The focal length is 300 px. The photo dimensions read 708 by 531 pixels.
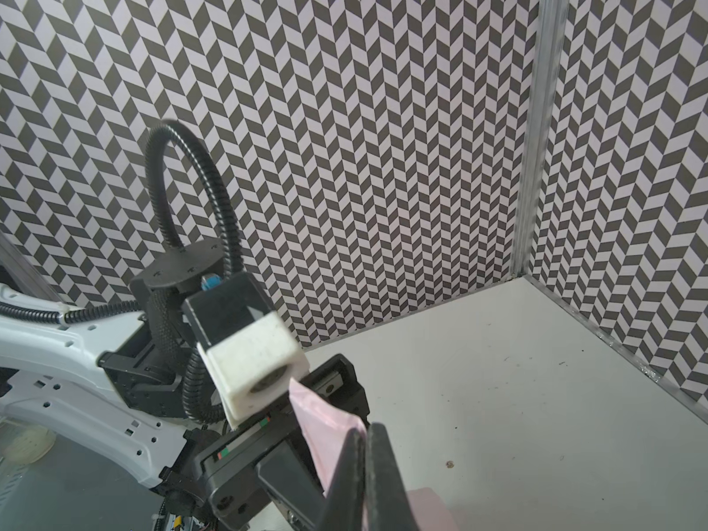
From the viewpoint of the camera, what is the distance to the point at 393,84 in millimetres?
526

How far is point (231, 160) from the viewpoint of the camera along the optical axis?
0.522 m

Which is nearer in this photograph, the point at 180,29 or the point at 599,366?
the point at 180,29

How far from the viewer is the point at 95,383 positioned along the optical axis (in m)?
0.259

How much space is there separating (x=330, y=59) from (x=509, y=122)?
1.228 feet

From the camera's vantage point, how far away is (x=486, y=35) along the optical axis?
0.527m

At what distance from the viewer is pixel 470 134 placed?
0.603 meters

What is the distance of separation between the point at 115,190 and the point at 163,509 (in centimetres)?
49.7

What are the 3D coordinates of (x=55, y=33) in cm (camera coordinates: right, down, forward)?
(-40.3, -29.2, 40.6)

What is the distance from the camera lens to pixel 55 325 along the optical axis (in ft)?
0.846

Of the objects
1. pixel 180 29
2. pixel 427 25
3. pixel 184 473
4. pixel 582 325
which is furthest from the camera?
pixel 582 325

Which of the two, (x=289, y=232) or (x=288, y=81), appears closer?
(x=288, y=81)

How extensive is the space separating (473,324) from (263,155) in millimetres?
552

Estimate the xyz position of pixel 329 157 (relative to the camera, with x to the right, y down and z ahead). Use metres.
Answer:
(-0.044, -0.187, 0.557)

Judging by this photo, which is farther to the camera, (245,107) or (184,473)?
(245,107)

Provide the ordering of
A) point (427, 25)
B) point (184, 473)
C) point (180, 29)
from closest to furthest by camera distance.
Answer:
point (184, 473) < point (180, 29) < point (427, 25)

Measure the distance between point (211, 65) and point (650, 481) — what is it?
0.836 meters

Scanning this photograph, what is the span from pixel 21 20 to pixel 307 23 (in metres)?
0.374

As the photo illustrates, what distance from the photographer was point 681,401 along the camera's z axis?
468mm

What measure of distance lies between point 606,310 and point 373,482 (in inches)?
27.22

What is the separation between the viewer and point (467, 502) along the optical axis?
412mm

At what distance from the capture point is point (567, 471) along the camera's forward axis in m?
0.421

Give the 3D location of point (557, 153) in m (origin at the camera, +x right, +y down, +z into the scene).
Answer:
(0.399, -0.206, 0.597)
